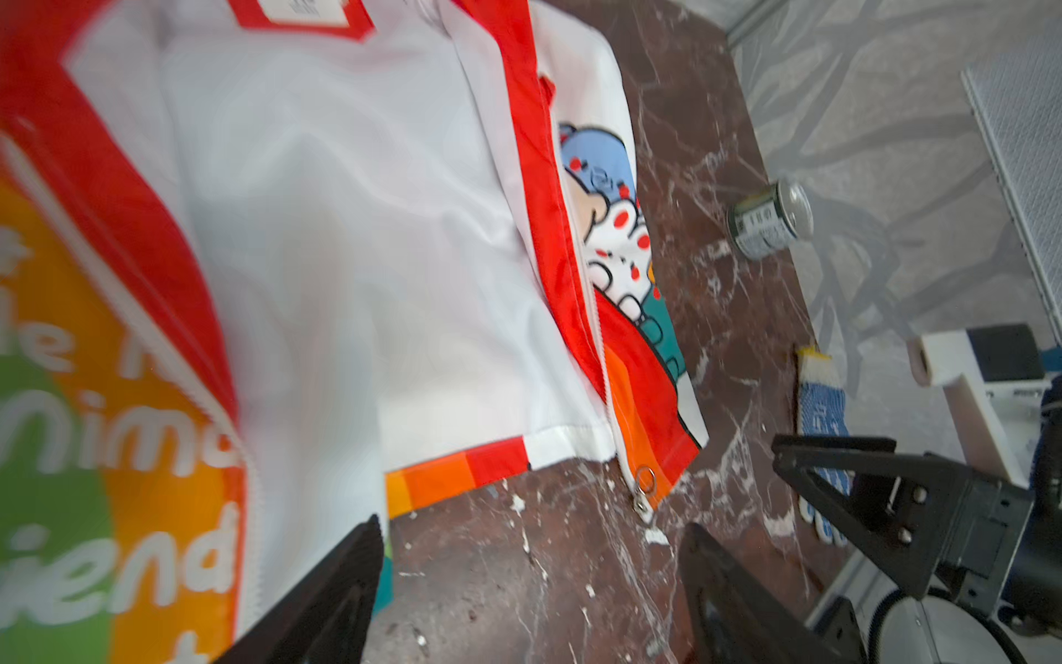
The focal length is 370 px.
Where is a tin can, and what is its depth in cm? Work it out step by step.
Location: (769, 222)
Opposite edges: (758, 192), (782, 248)
Size in pixels = √((782 - 758)² + (248 - 192)²) = 61 px
Real size ≈ 6.6 cm
Distance = focal length · real size / size in pixels = 370 · 6.6 / 61 = 40.0 cm
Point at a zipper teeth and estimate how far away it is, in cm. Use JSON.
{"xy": [105, 280], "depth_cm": 15.0}
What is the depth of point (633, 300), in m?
0.288
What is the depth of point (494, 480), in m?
0.235
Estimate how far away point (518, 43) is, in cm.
27.8
